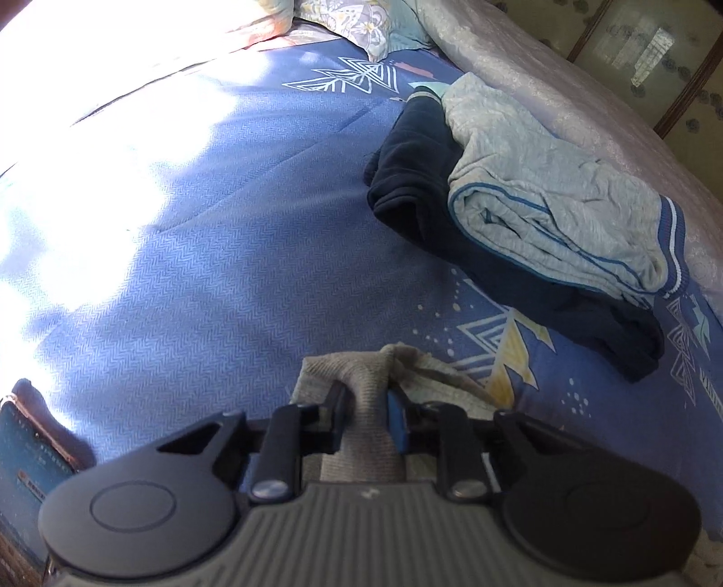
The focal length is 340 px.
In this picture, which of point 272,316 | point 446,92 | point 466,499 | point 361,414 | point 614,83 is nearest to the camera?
point 466,499

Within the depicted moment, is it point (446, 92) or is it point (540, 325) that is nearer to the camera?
point (540, 325)

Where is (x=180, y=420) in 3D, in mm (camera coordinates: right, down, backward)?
(-93, 54, -142)

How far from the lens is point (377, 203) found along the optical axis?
0.692 ft

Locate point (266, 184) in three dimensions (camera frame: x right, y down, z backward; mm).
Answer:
(-77, -95, -233)

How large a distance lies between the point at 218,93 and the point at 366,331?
30.3 centimetres

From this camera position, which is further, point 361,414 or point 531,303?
point 531,303

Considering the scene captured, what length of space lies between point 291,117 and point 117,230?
0.639 feet

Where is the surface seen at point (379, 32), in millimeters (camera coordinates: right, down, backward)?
(17, -464, -419)

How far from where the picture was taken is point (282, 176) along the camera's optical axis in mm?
242

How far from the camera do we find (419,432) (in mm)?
98

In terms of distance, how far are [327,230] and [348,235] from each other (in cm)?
1.5

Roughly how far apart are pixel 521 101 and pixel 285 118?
46.7 cm

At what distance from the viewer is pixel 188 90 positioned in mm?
272

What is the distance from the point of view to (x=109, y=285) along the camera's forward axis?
0.160m

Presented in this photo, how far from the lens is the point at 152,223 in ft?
0.619

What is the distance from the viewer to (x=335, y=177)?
10.19 inches

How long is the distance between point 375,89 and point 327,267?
29.7 cm

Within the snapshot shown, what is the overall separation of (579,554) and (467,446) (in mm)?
41

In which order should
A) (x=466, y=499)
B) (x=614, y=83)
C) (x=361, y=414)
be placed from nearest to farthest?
(x=466, y=499) → (x=361, y=414) → (x=614, y=83)

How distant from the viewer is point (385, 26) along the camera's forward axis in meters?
0.424

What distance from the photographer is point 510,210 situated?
0.201m
